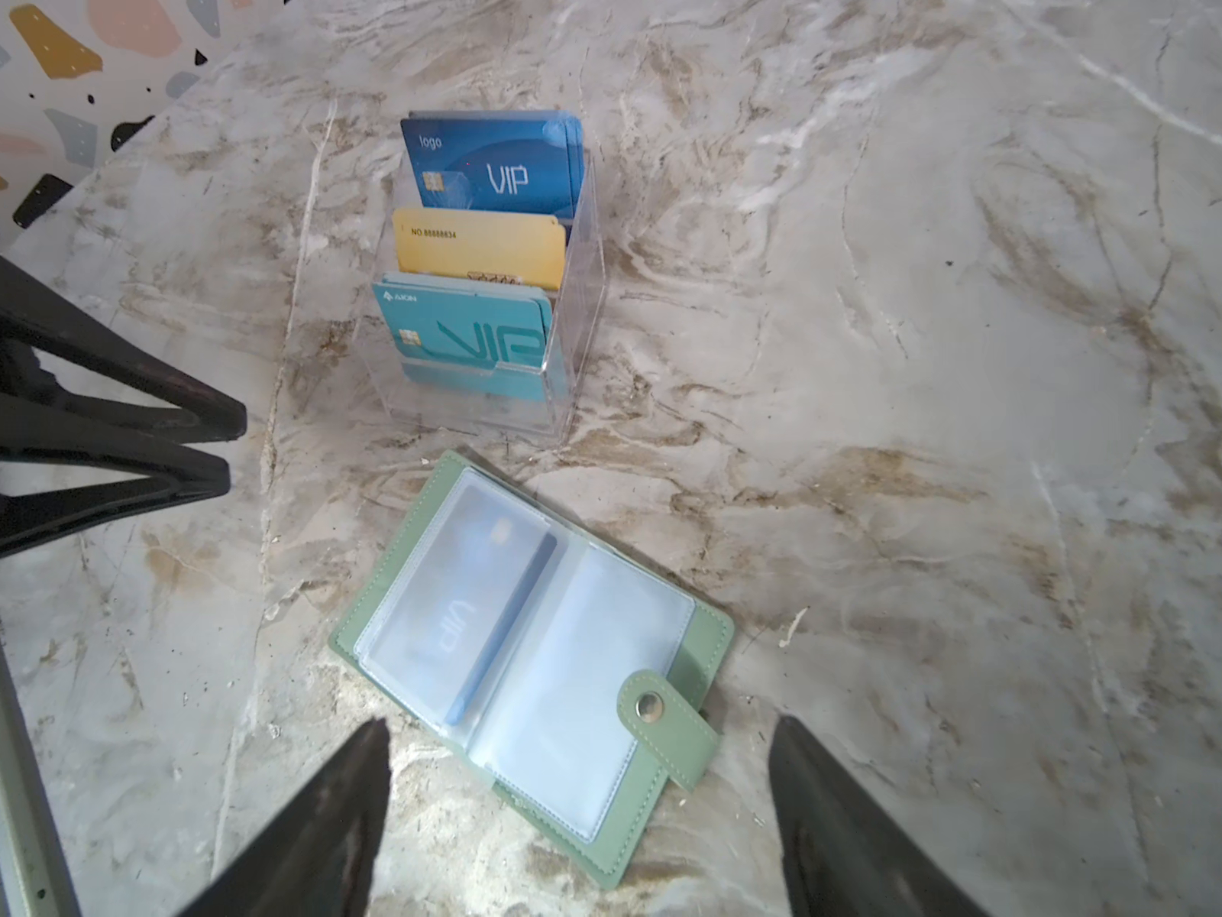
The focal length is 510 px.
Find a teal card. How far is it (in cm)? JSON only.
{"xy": [467, 333], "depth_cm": 24.7}
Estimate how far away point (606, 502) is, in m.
0.244
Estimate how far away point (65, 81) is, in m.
0.447
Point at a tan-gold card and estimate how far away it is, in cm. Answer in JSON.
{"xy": [483, 245], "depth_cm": 24.2}
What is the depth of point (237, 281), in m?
0.351
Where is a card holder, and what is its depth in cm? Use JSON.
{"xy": [687, 733], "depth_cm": 18.6}
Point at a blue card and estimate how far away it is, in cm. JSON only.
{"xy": [493, 167], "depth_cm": 24.7}
